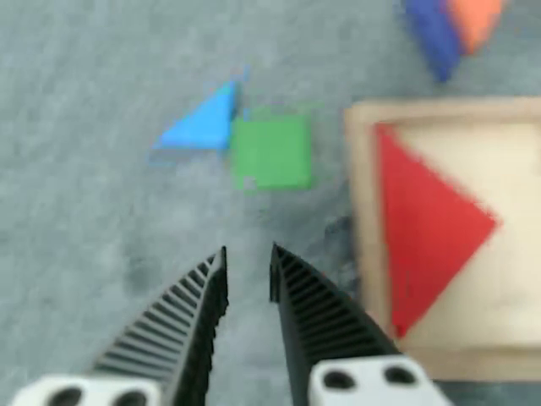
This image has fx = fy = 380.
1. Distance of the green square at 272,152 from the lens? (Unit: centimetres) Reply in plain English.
I'd estimate 15.1 centimetres.
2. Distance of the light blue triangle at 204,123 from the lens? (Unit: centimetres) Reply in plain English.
I'd estimate 15.6 centimetres.
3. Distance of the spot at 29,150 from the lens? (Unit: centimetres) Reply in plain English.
I'd estimate 16.3 centimetres.
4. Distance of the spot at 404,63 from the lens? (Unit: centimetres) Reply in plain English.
I'd estimate 16.2 centimetres.
